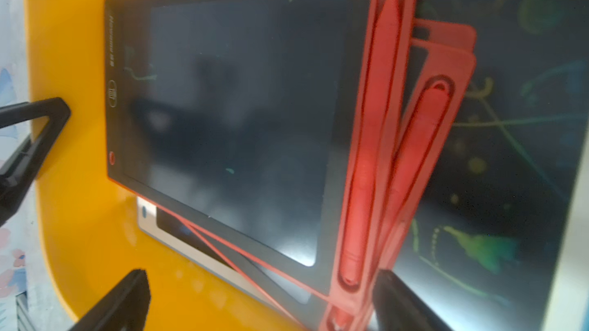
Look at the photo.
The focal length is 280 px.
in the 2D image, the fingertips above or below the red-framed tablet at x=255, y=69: Below.
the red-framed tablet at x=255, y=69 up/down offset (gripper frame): 5.0 centimetres up.
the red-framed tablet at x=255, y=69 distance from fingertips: 9.2 centimetres.
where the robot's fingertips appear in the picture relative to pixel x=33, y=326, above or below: Above.
